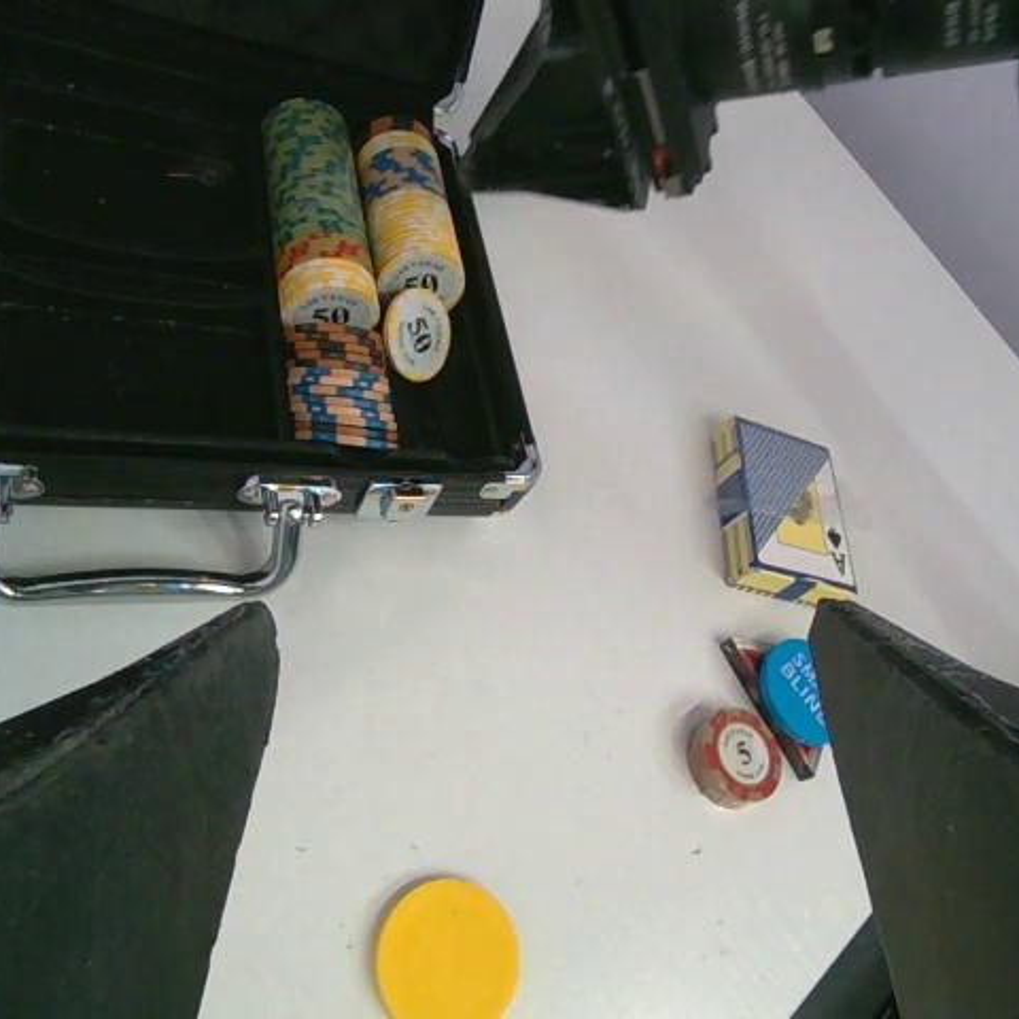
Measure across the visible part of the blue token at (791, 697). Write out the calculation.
Real size ~ 4.4 cm
Endpoints: (781, 644), (800, 741)
Apparent size = sqrt((800 - 781)**2 + (741 - 644)**2) = 99 px
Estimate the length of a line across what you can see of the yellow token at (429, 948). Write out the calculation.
Real size ~ 4.7 cm
Endpoints: (378, 948), (516, 948)
Apparent size = 516 - 378 = 138 px
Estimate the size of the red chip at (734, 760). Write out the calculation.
Real size ~ 3.7 cm
Endpoints: (715, 714), (752, 800)
Apparent size = sqrt((752 - 715)**2 + (800 - 714)**2) = 94 px
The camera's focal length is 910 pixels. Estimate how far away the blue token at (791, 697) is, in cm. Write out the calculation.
Depth = focal length * real size / apparent size = 910 * 4.4 / 99 = 40.4 cm
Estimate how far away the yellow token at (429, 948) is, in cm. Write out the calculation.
Depth = focal length * real size / apparent size = 910 * 4.7 / 138 = 31.0 cm
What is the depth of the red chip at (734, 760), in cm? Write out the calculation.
Depth = focal length * real size / apparent size = 910 * 3.7 / 94 = 35.8 cm
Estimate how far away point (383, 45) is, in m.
0.437
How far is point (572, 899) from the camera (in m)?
0.332
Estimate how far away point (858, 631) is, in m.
0.129
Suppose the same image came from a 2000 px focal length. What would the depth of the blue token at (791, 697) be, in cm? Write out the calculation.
Depth = focal length * real size / apparent size = 2000 * 4.4 / 99 = 88.9 cm
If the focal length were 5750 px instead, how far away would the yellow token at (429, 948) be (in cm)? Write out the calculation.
Depth = focal length * real size / apparent size = 5750 * 4.7 / 138 = 195.8 cm
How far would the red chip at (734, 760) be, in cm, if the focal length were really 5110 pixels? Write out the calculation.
Depth = focal length * real size / apparent size = 5110 * 3.7 / 94 = 201.1 cm
